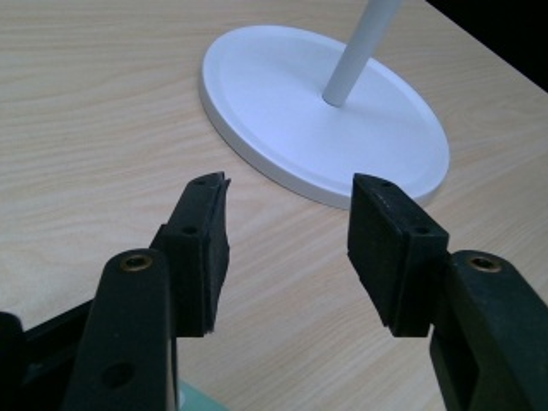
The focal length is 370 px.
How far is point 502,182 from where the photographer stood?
0.330m

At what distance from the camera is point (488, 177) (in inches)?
12.90

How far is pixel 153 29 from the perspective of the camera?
0.975 feet

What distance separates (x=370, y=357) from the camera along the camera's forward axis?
0.183m

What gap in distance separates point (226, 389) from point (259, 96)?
19.2 centimetres

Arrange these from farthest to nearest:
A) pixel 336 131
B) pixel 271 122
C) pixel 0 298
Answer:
pixel 336 131 → pixel 271 122 → pixel 0 298

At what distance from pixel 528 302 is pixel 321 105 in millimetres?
241

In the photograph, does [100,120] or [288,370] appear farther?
[100,120]

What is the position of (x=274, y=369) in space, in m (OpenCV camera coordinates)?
(0.000, 0.072, 0.163)

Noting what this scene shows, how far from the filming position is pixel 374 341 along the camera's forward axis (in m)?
0.189

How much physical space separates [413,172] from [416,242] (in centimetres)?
21.0

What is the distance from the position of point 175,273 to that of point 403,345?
156 millimetres

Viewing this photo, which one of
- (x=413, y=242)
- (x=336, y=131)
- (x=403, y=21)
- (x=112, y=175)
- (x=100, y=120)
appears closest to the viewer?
(x=413, y=242)

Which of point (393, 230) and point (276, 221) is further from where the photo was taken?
point (276, 221)

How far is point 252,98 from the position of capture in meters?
0.263

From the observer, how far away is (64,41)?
0.252 metres

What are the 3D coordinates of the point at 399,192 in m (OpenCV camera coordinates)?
(0.033, -0.003, 0.097)

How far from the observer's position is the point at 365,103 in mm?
312

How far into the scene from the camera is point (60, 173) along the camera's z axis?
0.616 ft

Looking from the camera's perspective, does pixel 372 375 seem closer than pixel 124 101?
Yes

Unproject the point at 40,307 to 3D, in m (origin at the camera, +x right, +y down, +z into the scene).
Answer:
(-0.095, 0.041, 0.147)

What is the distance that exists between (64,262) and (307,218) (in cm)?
13.1

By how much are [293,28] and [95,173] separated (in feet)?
0.809
